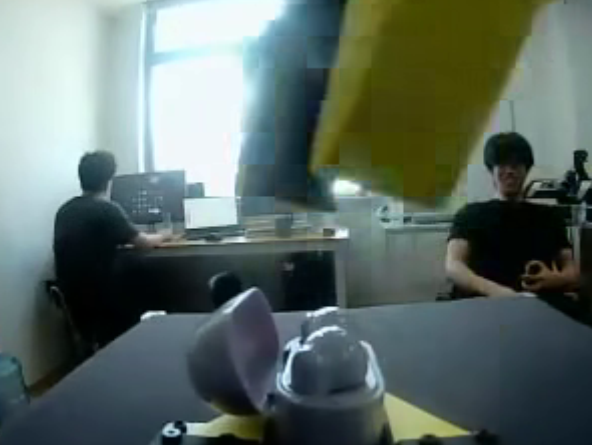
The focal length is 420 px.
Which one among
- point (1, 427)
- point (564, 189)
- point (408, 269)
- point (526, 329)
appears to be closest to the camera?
point (1, 427)

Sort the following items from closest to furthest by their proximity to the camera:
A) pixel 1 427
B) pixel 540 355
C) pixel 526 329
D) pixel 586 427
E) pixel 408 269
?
pixel 586 427, pixel 1 427, pixel 540 355, pixel 526 329, pixel 408 269

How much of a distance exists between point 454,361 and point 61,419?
42.1 centimetres

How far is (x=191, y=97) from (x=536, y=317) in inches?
110.39

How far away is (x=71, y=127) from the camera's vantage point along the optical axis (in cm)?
250.8

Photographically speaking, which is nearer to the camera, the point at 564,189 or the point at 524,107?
the point at 564,189

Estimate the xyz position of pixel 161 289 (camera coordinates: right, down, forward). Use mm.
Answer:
(-751, 367, 2250)

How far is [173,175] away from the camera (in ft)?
8.464

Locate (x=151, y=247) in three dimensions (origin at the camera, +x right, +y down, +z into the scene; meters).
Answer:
(-0.728, 0.122, 2.040)

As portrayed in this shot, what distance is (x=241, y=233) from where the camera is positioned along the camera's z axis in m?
2.297

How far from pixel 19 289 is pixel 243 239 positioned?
4.311 feet

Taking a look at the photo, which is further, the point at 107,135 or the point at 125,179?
the point at 107,135

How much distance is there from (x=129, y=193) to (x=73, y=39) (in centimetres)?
119.2

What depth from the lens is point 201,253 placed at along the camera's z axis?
2.097 meters

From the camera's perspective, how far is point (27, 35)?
1.962 m

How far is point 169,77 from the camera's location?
2.905m

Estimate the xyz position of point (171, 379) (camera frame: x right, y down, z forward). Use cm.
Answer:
(-14.3, 17.6, 44.0)

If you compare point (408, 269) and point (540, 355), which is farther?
point (408, 269)

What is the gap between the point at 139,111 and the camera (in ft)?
9.498

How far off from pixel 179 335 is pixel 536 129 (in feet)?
8.989

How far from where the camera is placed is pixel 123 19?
2873 millimetres

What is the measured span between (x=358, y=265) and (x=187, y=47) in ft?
6.534

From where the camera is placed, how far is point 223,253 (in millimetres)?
2066
